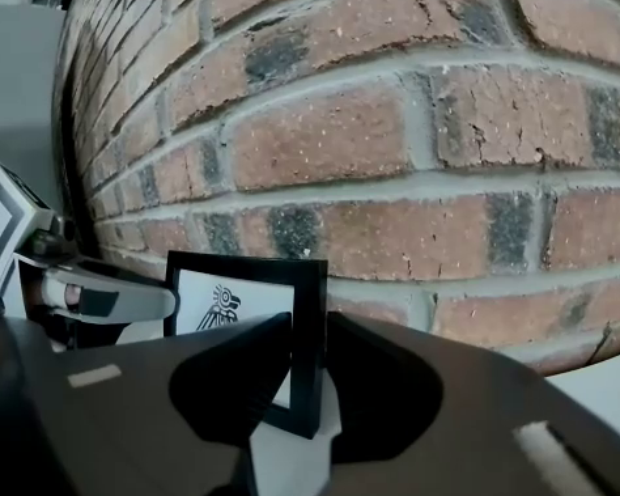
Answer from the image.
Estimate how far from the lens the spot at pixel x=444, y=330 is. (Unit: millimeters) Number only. 110
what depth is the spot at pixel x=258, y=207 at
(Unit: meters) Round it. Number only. 0.12
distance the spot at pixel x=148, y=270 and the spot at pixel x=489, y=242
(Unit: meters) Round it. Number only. 0.37
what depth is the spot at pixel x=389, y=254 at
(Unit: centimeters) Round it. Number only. 10
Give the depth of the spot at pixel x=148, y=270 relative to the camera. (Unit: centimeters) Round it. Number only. 25
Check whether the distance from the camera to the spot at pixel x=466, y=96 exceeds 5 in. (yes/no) no
